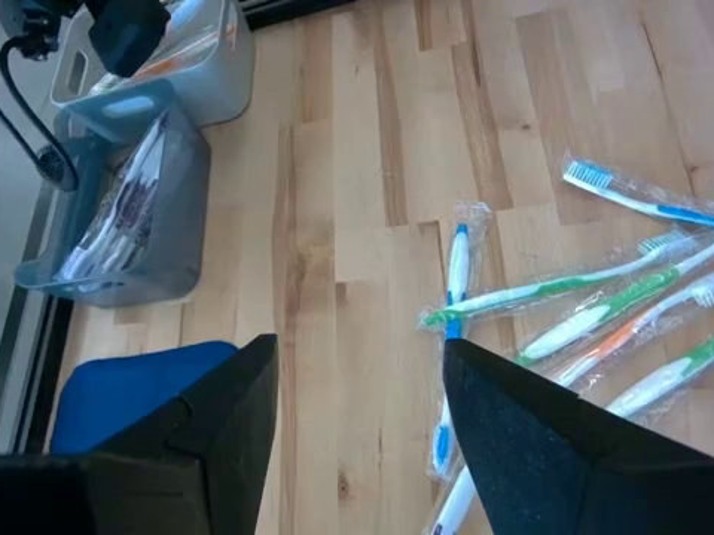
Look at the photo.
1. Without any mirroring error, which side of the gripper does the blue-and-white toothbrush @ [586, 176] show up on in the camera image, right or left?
right
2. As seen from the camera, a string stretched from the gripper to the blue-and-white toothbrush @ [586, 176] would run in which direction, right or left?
right
